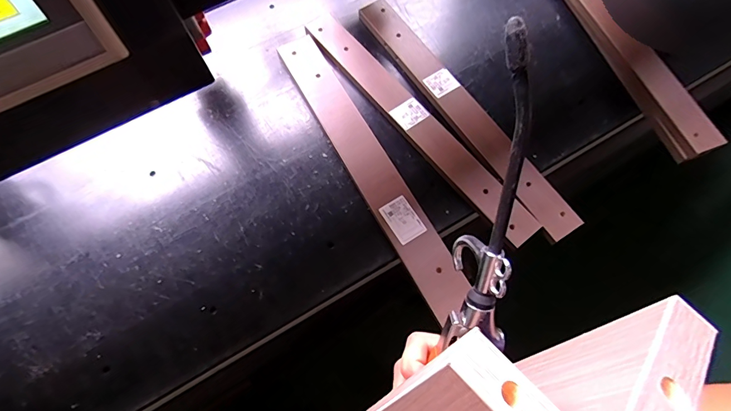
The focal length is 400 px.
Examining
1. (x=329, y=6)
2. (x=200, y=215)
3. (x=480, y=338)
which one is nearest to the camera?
(x=480, y=338)

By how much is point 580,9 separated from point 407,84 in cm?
33.6

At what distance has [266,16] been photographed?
2.373ft

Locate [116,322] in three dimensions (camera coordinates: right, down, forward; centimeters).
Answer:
(-32.1, 15.1, 52.1)

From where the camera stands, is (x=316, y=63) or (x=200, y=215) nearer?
(x=200, y=215)

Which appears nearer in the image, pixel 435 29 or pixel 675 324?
pixel 675 324

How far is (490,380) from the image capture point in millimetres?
125

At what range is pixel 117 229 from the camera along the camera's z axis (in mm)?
572

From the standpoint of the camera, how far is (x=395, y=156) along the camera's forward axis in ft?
1.996

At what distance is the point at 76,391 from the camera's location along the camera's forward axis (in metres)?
0.490

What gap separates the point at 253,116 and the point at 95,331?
1.202ft

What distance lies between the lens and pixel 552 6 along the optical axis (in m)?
0.743

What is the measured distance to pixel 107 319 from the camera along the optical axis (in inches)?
20.63

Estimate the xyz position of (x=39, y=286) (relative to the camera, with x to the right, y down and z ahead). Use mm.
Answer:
(-438, 109, 544)

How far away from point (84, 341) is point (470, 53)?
71.4 cm

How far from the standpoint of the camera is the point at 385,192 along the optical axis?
1.861 feet

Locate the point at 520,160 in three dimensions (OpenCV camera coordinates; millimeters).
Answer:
(84, -24, 221)

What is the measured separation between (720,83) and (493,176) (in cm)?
88.3

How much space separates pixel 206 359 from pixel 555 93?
675 mm

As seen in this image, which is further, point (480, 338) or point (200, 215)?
point (200, 215)

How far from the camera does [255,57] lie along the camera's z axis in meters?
0.687

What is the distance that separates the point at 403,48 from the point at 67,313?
622mm

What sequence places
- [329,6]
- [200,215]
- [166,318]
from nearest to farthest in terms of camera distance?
[166,318]
[200,215]
[329,6]
